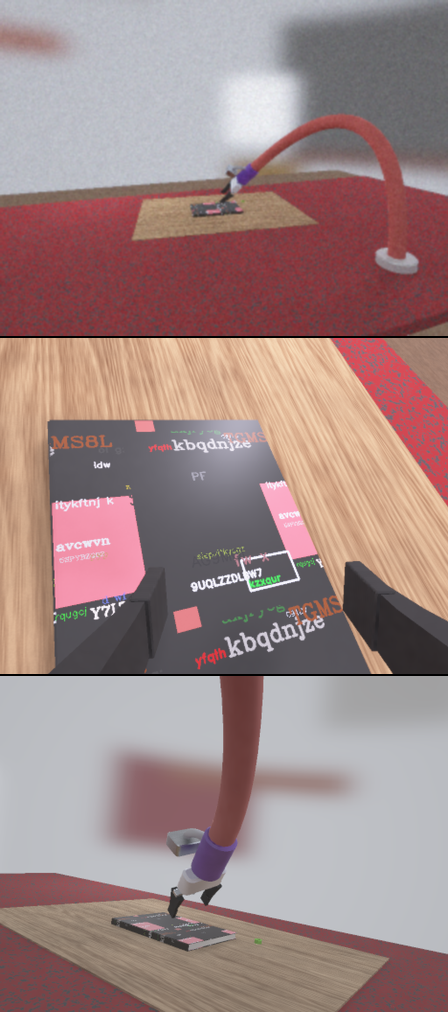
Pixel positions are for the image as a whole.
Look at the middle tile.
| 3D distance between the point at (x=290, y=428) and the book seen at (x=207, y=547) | 13.4 cm |
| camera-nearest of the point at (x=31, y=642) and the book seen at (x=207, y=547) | the point at (x=31, y=642) |
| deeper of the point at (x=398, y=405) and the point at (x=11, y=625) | the point at (x=398, y=405) |
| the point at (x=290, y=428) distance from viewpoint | 24.5 cm |
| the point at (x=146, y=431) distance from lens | 18.7 cm |
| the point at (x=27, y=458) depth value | 16.9 cm |
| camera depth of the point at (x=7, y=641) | 12.6 cm |
